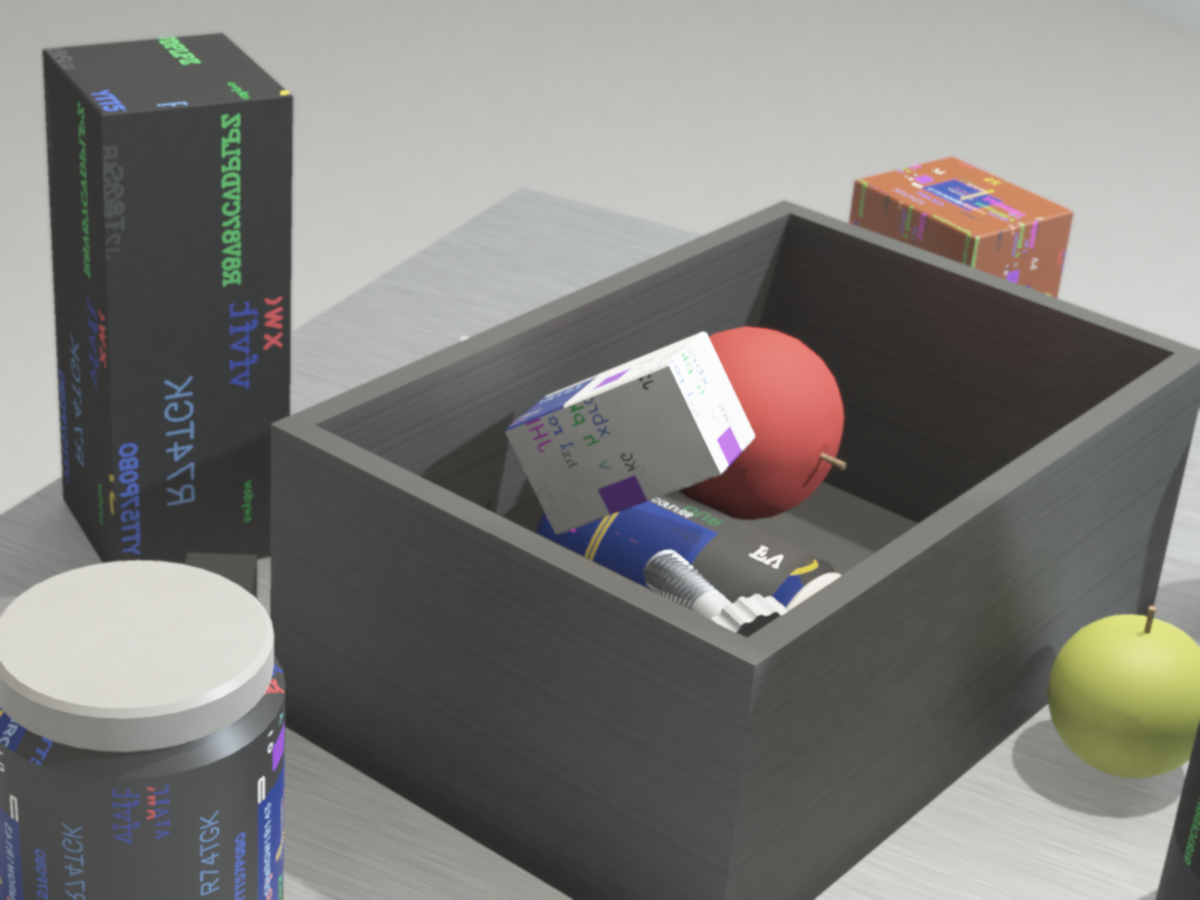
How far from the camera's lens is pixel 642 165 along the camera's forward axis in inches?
129.92

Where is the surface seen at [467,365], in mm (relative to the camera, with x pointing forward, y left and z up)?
(801, 48, 30)

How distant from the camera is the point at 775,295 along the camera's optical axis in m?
0.957

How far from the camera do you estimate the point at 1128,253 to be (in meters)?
3.142

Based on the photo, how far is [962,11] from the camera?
13.475 ft

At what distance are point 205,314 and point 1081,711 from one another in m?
0.351

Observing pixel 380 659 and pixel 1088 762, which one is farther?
pixel 1088 762

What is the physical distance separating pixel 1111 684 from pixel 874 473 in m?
0.204

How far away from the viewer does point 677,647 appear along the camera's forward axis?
2.152 ft

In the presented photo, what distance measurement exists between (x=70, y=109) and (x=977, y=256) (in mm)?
389

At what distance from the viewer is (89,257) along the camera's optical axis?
82.0 cm

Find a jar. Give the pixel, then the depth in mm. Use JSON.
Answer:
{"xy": [140, 739], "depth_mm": 616}

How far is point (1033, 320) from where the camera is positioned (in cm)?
88.3

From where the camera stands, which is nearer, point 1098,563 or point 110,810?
point 110,810

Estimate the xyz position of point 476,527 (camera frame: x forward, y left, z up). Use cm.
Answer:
(69.5, 3.9, -2.4)

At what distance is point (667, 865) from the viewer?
0.691 metres

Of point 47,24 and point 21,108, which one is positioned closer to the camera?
point 21,108

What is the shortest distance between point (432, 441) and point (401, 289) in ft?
1.120
